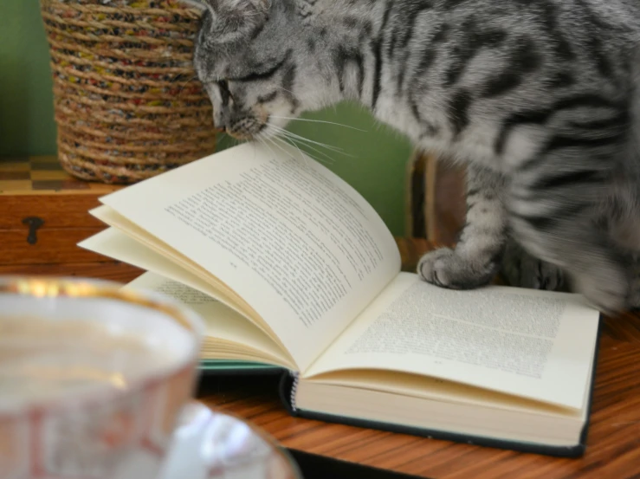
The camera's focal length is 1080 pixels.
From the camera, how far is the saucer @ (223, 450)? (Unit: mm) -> 379 millimeters
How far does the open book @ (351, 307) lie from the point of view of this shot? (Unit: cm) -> 61.7 centimeters
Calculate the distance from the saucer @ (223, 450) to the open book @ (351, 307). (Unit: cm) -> 24.7 centimeters
